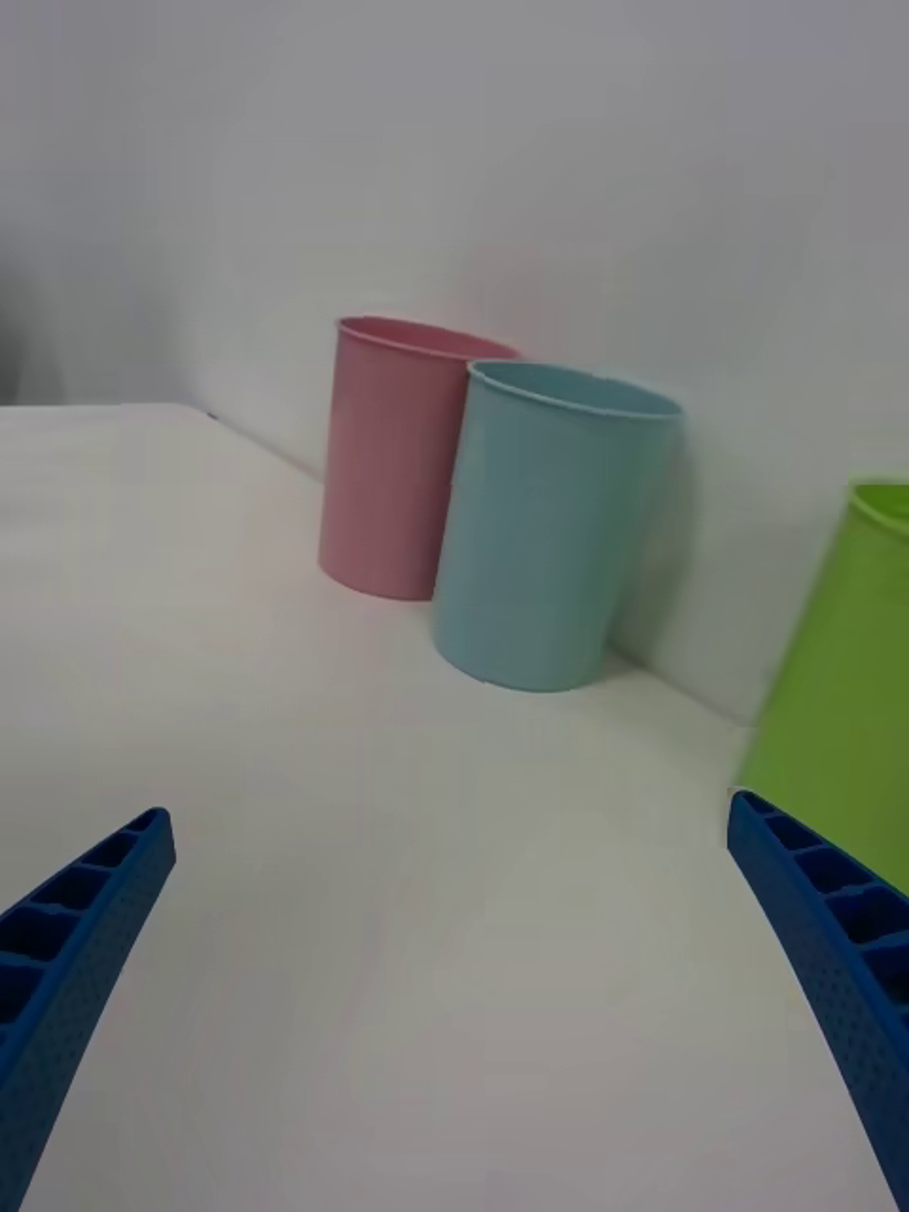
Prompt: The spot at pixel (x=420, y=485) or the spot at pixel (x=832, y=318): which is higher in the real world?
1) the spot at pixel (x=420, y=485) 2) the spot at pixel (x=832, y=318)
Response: 2

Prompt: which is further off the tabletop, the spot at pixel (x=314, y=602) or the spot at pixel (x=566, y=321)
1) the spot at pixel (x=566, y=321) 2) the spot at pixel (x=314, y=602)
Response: 1

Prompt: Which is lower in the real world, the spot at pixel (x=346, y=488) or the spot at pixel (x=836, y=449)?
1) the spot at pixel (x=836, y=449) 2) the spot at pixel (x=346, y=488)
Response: 2

